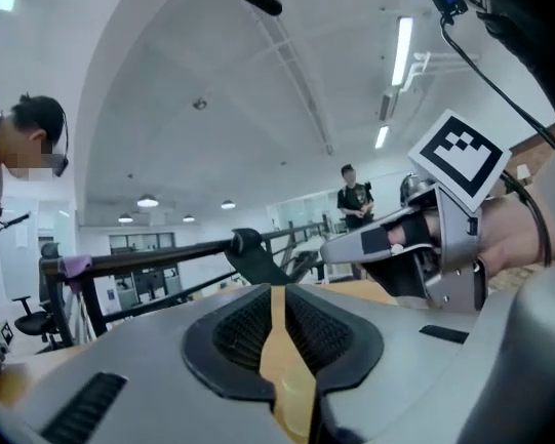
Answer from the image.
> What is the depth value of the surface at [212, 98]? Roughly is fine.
7 ft
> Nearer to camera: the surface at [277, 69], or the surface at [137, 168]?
The surface at [277, 69]
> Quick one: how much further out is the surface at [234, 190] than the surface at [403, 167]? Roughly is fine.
6 ft
